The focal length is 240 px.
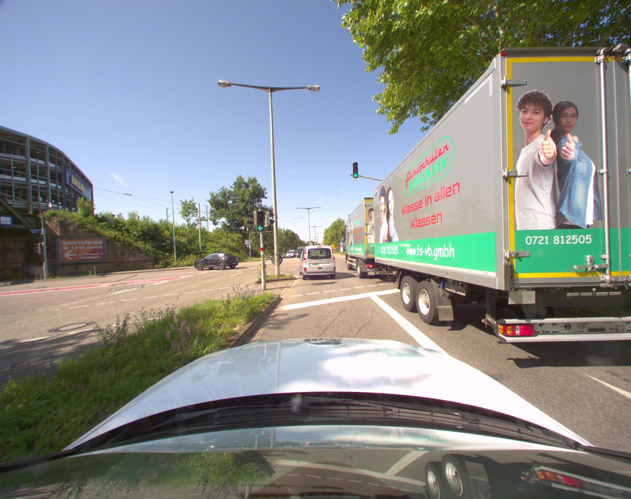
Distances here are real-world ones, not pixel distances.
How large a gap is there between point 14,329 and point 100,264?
28004mm

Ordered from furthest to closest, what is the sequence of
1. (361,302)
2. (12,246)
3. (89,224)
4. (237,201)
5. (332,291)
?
(237,201) → (89,224) → (12,246) → (332,291) → (361,302)

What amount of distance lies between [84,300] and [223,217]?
50975mm

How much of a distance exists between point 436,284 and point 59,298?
15.7 m

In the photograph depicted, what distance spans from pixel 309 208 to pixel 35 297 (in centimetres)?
4024

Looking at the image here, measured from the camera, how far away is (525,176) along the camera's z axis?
8.05ft

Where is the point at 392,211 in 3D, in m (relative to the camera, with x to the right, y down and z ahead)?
(1.99, -0.99, 6.49)

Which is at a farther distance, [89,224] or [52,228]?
[89,224]

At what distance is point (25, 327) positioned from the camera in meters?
5.91

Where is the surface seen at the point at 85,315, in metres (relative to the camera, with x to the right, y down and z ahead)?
(-6.95, 1.96, 6.99)

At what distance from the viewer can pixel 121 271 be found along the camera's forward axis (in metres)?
28.4

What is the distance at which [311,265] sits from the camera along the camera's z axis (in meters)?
11.8

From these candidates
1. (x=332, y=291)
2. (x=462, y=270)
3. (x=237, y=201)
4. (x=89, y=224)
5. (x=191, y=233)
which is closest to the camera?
(x=462, y=270)

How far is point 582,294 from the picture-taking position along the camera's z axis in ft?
8.93

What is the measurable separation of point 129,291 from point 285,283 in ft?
25.6

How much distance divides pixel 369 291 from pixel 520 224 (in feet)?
20.2

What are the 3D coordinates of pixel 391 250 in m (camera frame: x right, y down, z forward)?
(2.02, 0.07, 6.69)

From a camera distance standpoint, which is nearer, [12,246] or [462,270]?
[462,270]

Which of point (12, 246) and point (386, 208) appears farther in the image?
point (12, 246)

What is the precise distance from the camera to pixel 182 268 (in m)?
29.6

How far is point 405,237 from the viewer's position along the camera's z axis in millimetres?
5687

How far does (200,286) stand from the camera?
1211 centimetres

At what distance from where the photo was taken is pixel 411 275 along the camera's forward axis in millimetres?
6149
